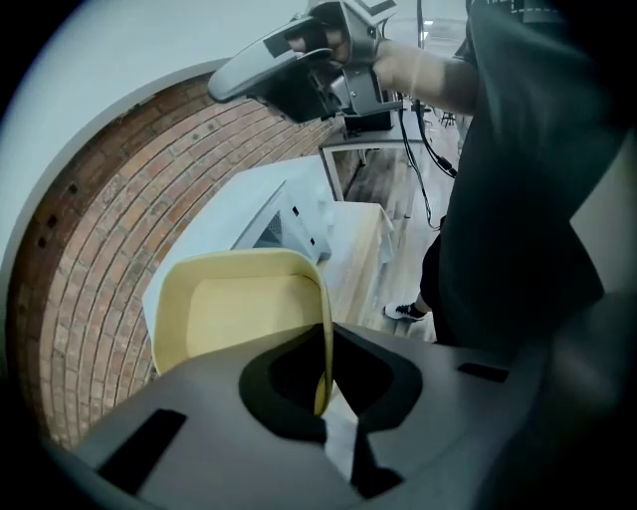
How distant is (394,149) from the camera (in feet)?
7.076

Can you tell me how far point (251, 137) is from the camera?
60.9 cm

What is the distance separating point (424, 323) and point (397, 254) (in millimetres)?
567

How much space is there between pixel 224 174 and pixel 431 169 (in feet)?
7.924

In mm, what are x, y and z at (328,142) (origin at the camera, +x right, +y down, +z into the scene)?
(73, -896, 1051)

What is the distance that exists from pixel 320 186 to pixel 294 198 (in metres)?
0.064

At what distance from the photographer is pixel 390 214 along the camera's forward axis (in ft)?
4.605

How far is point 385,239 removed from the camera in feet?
2.117

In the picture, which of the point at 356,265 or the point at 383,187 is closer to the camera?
the point at 356,265

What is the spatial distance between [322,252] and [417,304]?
64.0cm

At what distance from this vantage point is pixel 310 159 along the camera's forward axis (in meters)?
0.273

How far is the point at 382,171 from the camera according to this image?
184.7 cm

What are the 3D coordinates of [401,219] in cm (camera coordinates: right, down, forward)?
(79.1, -33.3, 133.5)

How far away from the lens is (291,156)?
88.0 centimetres

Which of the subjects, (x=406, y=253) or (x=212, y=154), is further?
(x=406, y=253)

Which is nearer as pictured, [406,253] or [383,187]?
[406,253]

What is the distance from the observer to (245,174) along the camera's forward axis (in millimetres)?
365
